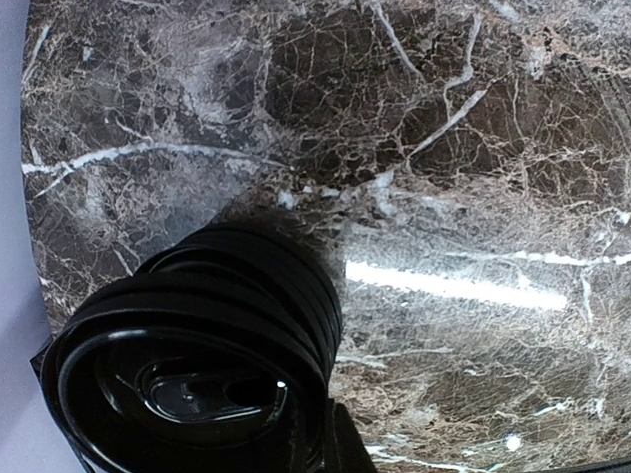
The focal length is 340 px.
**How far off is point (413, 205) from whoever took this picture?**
5.8 in.

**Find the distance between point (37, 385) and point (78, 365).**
11.7 in.

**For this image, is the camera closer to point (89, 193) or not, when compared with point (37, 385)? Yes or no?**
Yes.

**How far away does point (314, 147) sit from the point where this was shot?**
5.7 in.

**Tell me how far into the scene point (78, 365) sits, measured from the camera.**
3.3 in.

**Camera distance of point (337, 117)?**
5.5 in.

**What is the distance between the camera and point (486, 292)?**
6.2 in.

